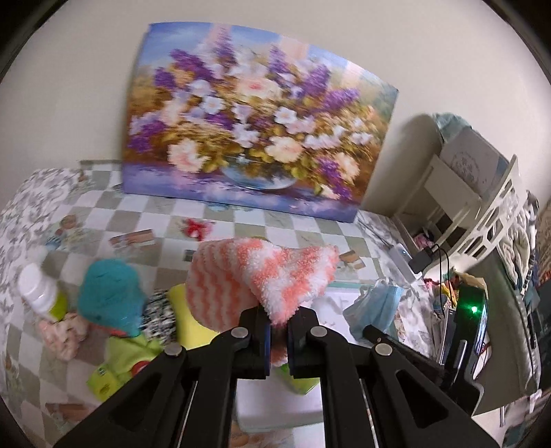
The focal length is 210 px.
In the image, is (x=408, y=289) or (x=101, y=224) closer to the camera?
(x=101, y=224)

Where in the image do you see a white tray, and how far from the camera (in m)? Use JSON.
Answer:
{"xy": [276, 406], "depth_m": 0.221}

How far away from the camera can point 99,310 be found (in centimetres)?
16.3

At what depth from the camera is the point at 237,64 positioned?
303mm

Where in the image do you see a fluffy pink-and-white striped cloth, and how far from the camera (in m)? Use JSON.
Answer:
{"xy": [262, 275], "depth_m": 0.100}

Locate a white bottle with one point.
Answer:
[34, 289]

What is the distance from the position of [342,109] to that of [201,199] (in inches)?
14.63

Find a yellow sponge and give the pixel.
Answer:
(193,324)

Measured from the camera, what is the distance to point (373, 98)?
37.8 cm

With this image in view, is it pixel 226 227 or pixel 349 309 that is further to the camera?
pixel 226 227

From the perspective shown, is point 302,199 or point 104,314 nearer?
point 104,314

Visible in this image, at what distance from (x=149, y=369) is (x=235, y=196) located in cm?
42.7

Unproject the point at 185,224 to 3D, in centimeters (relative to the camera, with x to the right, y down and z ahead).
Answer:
(-17.5, -2.5, 39.0)

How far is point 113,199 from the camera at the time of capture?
370 mm

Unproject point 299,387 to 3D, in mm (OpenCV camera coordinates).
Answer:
(34, 203, 230)

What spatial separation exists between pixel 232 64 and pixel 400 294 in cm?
48.3

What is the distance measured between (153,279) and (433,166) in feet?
2.64

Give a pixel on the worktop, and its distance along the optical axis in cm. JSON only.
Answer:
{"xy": [241, 224], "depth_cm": 43.5}

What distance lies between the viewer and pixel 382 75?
35.8cm

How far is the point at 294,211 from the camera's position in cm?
50.5

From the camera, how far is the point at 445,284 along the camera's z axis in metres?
0.49

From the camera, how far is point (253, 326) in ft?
0.27
